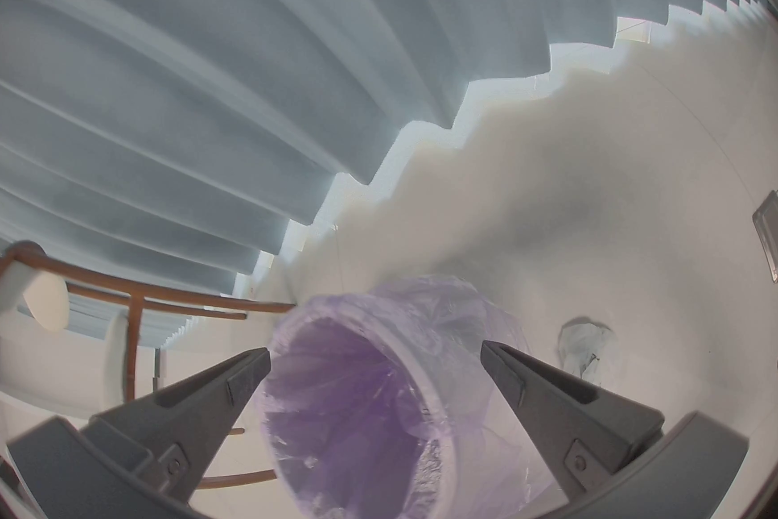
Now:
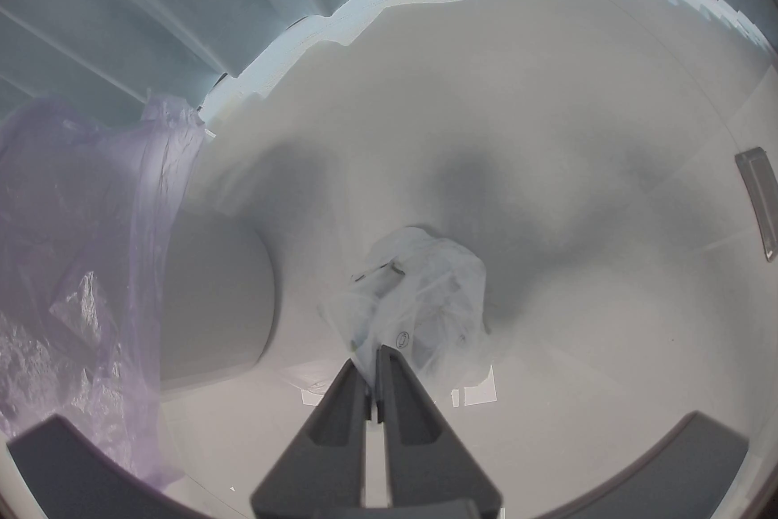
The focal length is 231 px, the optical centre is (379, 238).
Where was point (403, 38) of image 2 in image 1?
[526, 160]
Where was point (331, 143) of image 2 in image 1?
[503, 262]
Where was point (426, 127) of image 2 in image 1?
[571, 250]
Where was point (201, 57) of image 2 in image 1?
[319, 165]
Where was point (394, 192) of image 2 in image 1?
[562, 298]
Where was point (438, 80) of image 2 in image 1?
[570, 209]
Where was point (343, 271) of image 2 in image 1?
[538, 352]
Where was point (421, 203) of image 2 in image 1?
[580, 304]
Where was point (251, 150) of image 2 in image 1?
[416, 260]
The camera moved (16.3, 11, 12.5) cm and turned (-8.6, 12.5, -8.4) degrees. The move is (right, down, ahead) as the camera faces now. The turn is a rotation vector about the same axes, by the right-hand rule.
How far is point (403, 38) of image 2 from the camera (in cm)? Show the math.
Match in image 1: (526, 160)
Lens distortion: too large to triangulate
Depth ≈ 24.7 cm
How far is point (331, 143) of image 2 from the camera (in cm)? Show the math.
Match in image 1: (503, 262)
Lens distortion: too large to triangulate
Depth ≈ 23.9 cm
